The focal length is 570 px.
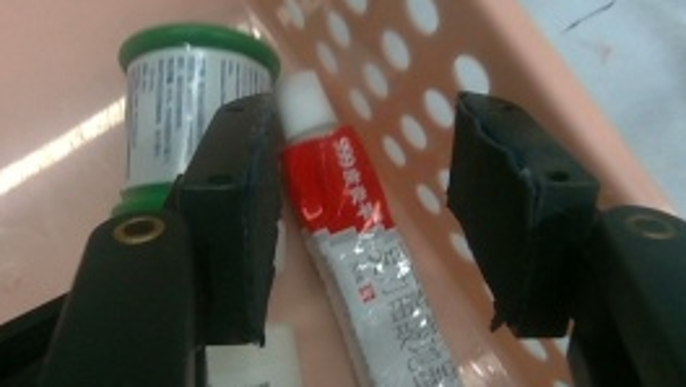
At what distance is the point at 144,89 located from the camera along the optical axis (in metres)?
0.125

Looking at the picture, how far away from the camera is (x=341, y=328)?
0.496 feet

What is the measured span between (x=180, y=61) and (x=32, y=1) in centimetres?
6.7

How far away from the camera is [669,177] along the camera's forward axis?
0.183 m

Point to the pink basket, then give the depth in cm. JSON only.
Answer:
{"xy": [513, 87], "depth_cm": 9.1}

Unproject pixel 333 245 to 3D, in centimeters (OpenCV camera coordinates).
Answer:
(-0.2, 1.3, 14.3)

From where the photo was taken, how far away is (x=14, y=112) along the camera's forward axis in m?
0.150

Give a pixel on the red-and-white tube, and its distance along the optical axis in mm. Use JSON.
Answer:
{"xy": [370, 266], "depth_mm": 143}

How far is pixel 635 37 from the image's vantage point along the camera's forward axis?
0.191 meters

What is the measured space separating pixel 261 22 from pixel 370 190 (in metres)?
0.062

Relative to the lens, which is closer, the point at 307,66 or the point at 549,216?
the point at 549,216

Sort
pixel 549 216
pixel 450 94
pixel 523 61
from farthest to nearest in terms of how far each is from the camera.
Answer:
pixel 450 94 → pixel 523 61 → pixel 549 216

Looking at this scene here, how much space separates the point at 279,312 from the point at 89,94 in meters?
0.080

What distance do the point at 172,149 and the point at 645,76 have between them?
15.7 centimetres

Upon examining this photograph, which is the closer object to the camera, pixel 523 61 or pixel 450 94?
pixel 523 61

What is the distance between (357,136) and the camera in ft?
0.484

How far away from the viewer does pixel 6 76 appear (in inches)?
5.97

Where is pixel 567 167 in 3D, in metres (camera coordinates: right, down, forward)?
(0.026, -0.003, 0.066)

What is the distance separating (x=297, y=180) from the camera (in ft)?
0.473
